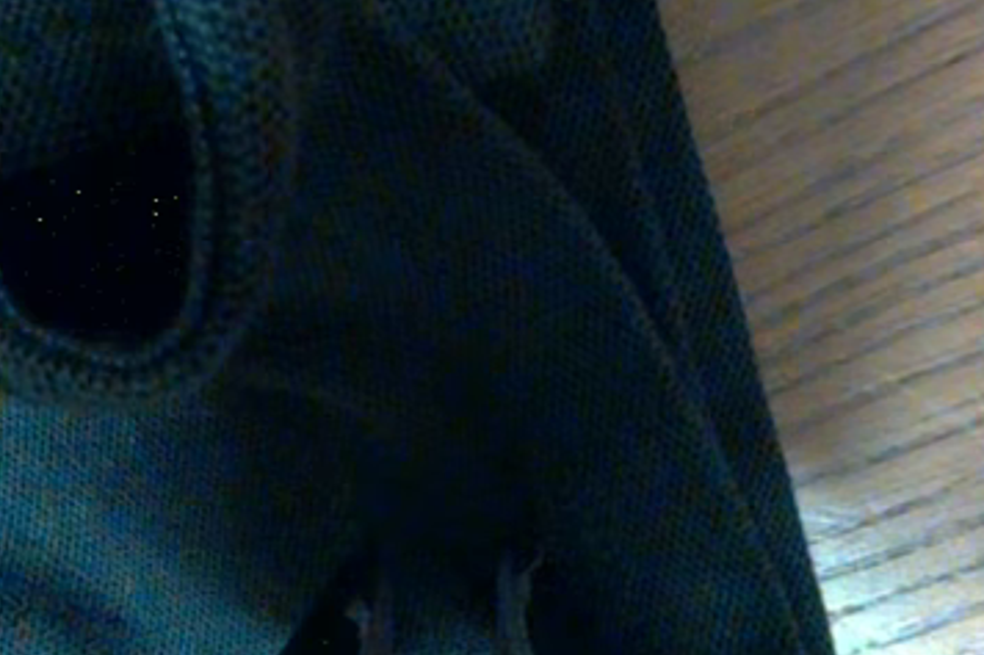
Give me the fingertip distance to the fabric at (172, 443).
3.4cm
